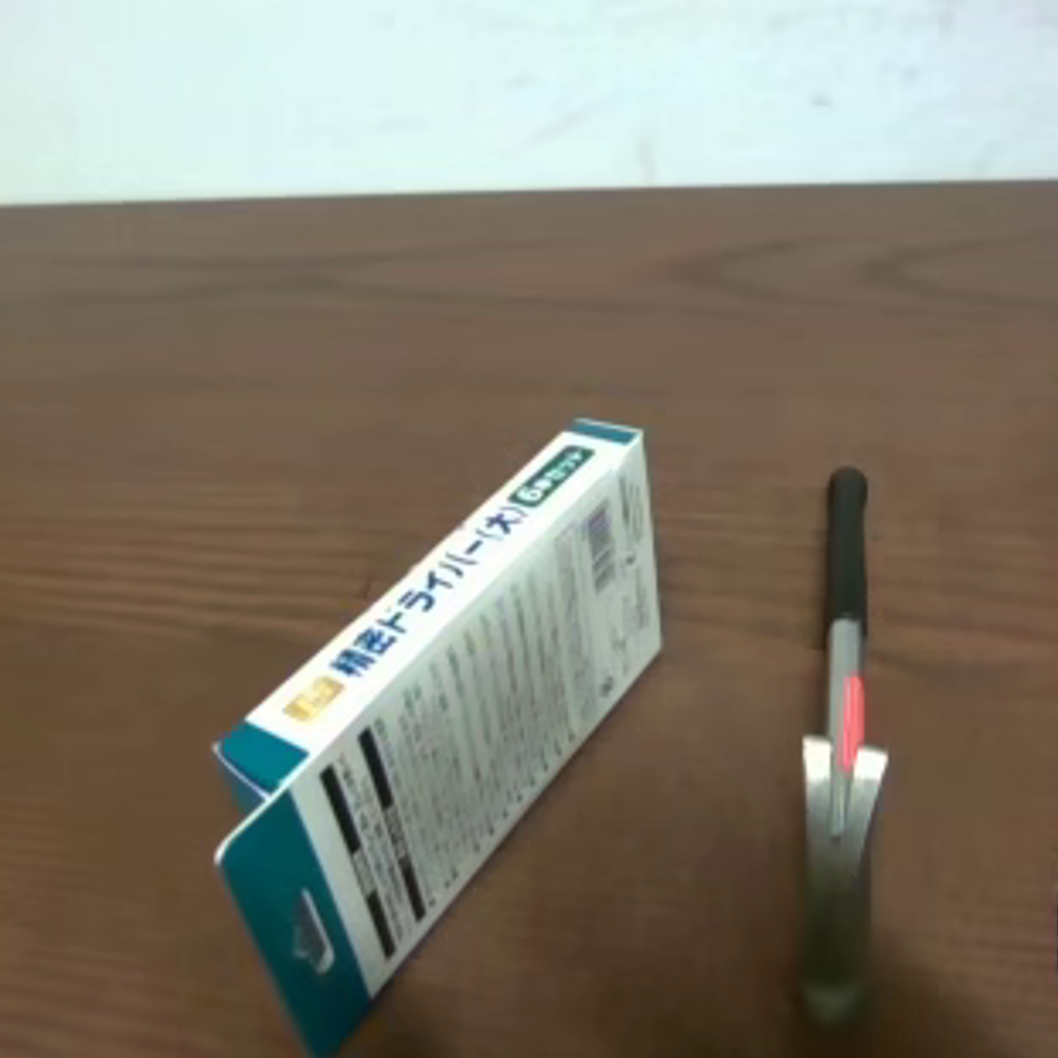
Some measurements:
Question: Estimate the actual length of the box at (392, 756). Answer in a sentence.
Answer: I'd guess 6 inches.

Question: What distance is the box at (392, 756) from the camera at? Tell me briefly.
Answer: Roughly 9 inches.

